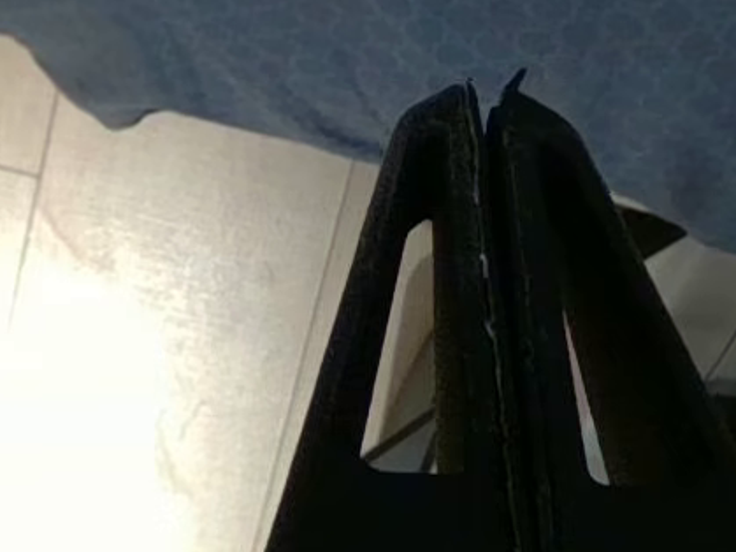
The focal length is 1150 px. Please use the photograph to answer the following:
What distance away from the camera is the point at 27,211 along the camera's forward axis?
73.7 cm

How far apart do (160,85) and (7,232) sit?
1.681 ft

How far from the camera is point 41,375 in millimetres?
779

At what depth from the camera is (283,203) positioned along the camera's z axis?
2.396 feet

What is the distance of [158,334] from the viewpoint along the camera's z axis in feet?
2.513

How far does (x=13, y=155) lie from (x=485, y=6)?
0.578m

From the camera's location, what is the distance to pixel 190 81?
0.257 metres

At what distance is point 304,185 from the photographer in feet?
2.381

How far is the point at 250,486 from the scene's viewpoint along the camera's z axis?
0.807m

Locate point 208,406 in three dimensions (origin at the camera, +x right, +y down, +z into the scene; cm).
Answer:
(-10.5, 8.5, 78.4)

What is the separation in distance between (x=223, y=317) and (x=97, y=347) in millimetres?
87

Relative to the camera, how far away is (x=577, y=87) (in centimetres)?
21.0

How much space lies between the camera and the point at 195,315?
0.760 meters

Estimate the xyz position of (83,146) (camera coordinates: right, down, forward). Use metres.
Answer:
(-0.178, -0.082, 0.723)

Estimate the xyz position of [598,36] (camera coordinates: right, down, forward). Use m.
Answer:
(0.040, -0.042, 0.197)

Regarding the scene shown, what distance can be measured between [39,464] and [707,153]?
66.6 centimetres

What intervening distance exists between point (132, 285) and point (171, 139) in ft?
0.330
